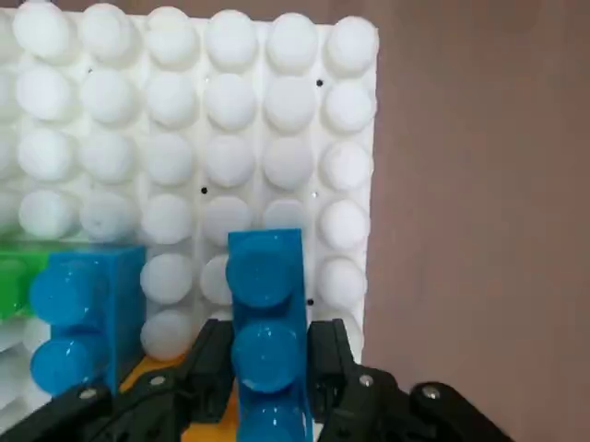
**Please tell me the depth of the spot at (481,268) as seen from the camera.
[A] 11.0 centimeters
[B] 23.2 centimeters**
B

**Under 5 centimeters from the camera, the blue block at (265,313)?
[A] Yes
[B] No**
B

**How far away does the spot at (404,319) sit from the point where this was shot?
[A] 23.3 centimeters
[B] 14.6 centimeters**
A

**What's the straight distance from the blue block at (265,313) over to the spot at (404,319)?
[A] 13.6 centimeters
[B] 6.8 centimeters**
A

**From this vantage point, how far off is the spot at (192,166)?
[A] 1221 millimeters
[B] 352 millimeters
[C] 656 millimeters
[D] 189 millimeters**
D

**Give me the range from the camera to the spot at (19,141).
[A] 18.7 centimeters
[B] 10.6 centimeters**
A

